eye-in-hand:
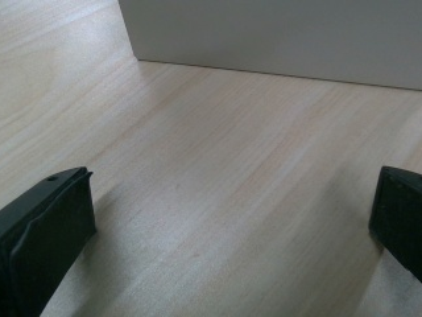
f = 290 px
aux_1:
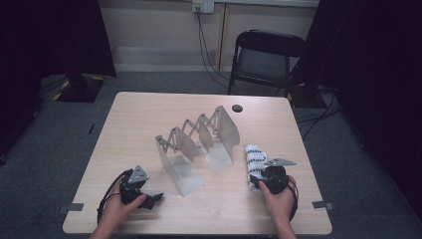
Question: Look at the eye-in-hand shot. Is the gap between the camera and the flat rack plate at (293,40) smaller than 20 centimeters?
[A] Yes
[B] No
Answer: [A]

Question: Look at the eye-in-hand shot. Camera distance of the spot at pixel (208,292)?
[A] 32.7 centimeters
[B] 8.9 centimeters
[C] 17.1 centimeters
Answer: [B]

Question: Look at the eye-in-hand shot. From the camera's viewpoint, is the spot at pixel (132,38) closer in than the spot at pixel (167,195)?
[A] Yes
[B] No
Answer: [B]

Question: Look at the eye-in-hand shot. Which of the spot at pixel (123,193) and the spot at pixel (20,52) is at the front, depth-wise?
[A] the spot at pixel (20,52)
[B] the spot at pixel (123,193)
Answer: [B]

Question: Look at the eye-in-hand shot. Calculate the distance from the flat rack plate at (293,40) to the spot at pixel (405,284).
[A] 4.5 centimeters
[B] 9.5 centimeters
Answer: [B]

